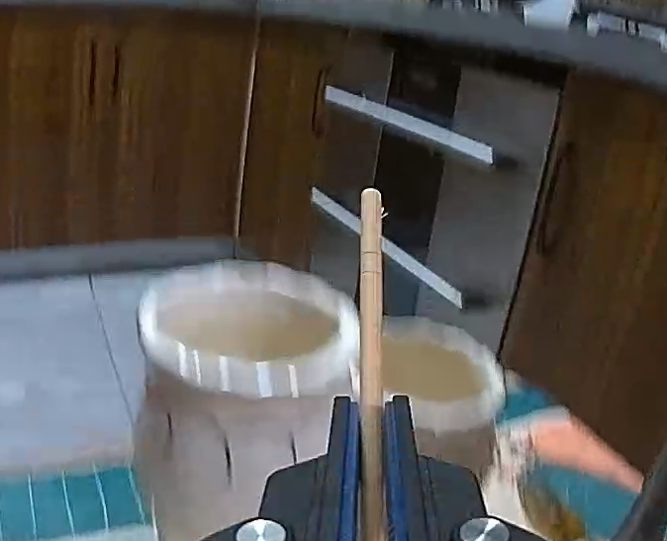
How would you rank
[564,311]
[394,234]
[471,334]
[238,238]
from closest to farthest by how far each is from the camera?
[564,311], [471,334], [394,234], [238,238]

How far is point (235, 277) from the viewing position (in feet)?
0.852

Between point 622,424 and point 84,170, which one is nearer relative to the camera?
point 622,424

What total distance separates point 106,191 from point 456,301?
1.047 m

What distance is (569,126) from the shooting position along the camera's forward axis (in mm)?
686

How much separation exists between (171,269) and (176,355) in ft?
5.109

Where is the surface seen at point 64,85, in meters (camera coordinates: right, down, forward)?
(-0.664, -0.452, 1.348)

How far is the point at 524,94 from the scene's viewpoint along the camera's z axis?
74.4 centimetres

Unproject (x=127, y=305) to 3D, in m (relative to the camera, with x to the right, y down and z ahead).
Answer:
(-0.525, 0.087, 1.489)

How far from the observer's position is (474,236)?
2.826 ft

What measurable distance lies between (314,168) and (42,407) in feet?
2.452

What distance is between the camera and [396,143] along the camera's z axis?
1013 mm

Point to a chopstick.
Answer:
(369,315)

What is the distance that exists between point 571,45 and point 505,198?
234 millimetres

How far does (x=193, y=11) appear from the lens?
1421 mm

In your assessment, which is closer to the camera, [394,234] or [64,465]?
[64,465]

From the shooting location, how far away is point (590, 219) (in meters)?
0.672

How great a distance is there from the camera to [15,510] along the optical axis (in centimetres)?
26.1
